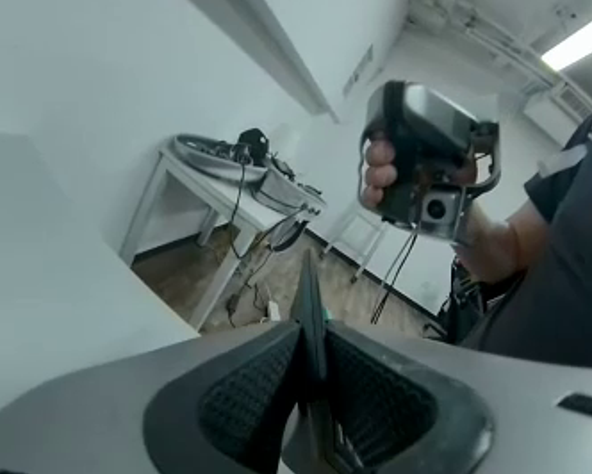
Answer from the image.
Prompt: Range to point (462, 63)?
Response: 2.40 m

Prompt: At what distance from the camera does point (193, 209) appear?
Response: 1.51 m

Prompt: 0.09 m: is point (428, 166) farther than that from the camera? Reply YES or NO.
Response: YES

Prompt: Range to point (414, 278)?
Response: 3.10 m

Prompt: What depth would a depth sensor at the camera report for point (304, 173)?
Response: 3.10 m

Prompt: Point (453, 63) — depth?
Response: 2.43 m

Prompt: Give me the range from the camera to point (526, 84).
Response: 2.12 m

